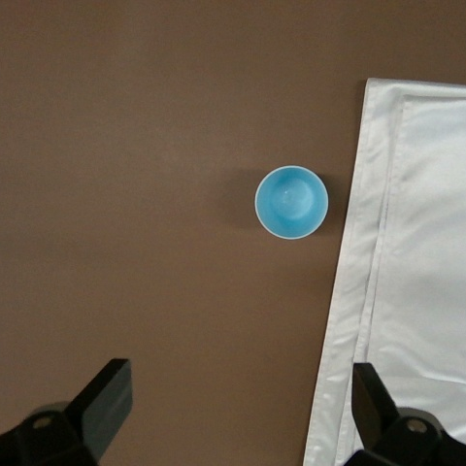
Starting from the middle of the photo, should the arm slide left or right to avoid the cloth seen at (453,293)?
left

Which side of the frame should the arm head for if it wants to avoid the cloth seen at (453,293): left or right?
left

